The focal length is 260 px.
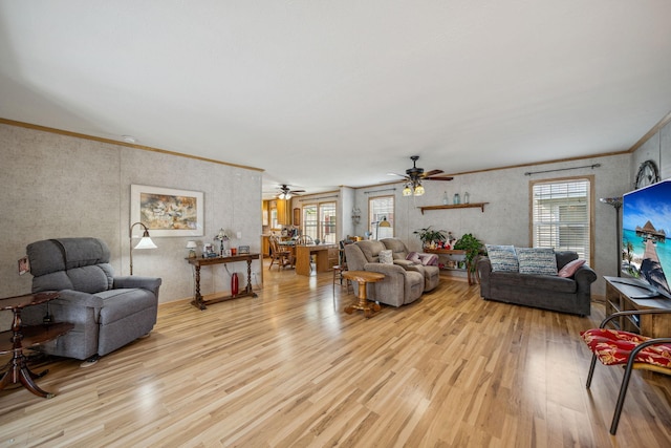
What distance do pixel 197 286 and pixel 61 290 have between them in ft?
5.84

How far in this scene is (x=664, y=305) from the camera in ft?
7.43

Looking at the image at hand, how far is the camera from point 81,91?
2395 mm

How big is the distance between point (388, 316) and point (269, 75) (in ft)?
11.0

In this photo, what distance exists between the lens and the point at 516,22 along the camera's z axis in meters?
1.58

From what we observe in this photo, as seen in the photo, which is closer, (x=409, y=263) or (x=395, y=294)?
(x=395, y=294)

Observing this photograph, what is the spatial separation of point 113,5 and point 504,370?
12.9ft

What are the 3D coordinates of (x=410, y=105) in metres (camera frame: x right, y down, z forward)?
(0.79, -1.25, 2.69)

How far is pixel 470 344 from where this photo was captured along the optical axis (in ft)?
9.38

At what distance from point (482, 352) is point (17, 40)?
4.61m

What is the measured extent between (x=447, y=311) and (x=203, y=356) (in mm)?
3374

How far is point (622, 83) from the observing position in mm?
2266

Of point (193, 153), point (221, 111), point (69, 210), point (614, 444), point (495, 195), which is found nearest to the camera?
point (614, 444)

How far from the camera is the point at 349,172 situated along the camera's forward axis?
5984 millimetres

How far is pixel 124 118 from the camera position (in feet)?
9.75

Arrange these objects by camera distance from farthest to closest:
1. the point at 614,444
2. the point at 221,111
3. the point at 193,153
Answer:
the point at 193,153 → the point at 221,111 → the point at 614,444

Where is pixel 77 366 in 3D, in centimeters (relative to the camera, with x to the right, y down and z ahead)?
(-248, 137, 245)

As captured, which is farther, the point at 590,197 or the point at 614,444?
the point at 590,197

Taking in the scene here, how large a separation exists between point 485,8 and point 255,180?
4853 mm

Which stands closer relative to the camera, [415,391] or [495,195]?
[415,391]

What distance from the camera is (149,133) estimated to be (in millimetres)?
3504

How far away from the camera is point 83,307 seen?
2455 millimetres

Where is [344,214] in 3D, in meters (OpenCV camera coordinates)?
(0.28, -0.30, 8.05)
